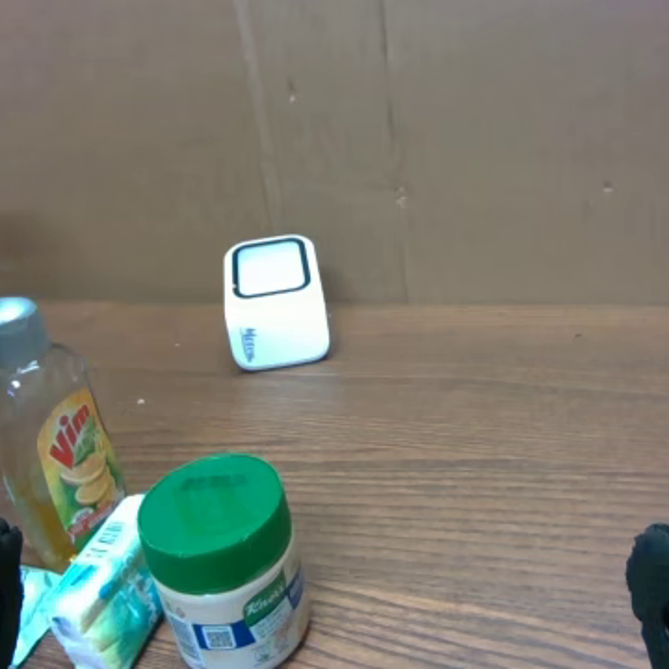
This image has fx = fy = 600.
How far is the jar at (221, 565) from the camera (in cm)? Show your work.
True size ~ 6.2 cm
Endpoints: (154, 581), (295, 549)
Size in the image = sqrt((295 - 154)**2 + (581 - 549)**2) = 145 px
Distance = focal length * true size / size in the image = 600 * 6.2 / 145 = 25.7 cm
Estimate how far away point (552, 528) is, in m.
0.340
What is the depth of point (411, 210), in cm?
61.2
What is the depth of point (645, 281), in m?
0.571
